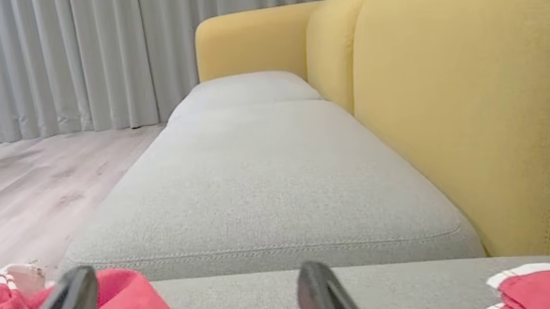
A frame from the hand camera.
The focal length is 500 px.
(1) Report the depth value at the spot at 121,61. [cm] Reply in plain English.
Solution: From the lens, the spot at 121,61 is about 368.7 cm away.
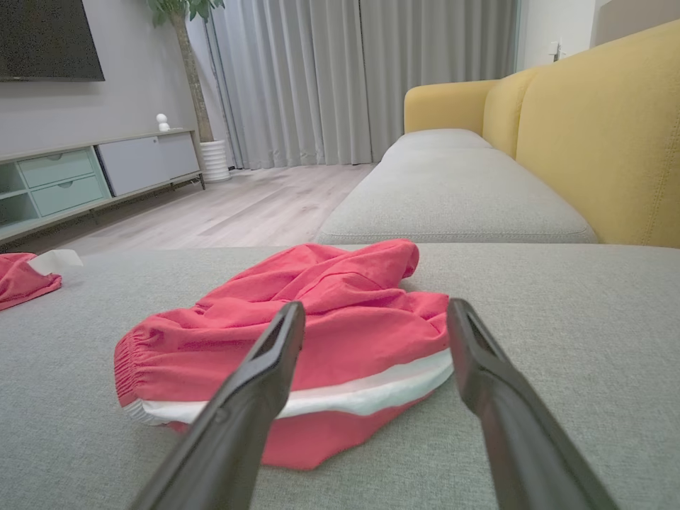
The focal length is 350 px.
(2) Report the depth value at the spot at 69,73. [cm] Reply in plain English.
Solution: From the lens, the spot at 69,73 is about 236.5 cm away.
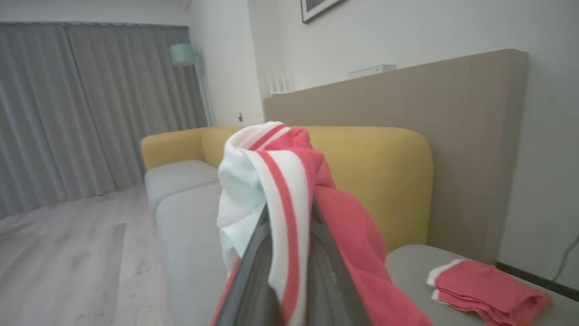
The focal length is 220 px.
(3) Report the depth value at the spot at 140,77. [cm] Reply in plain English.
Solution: From the lens, the spot at 140,77 is about 287.6 cm away.
